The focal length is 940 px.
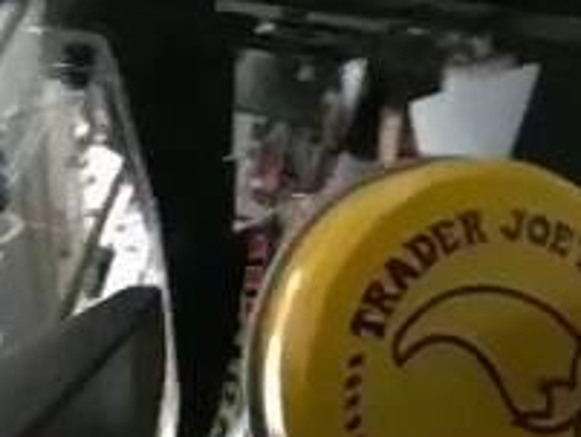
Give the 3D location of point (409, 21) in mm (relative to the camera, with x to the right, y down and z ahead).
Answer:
(21, -34, 159)

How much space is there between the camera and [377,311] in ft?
0.303

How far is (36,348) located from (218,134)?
6.2 centimetres

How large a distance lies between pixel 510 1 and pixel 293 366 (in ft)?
0.310

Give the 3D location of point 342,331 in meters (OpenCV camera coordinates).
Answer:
(0.005, 0.011, 0.092)

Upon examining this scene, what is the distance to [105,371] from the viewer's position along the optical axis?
0.084m

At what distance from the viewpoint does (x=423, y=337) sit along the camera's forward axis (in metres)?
0.094

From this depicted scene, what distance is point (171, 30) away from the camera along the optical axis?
0.138 m

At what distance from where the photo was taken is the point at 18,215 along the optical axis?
4.353m

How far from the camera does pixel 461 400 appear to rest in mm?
95

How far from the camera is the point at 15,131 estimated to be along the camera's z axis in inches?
164.73

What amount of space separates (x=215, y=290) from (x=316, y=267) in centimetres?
5.7

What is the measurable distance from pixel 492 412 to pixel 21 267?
4.608m

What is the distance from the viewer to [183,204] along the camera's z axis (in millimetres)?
143

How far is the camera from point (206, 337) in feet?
0.488

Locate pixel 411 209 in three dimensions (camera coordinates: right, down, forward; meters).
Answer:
(0.012, -0.001, 0.093)
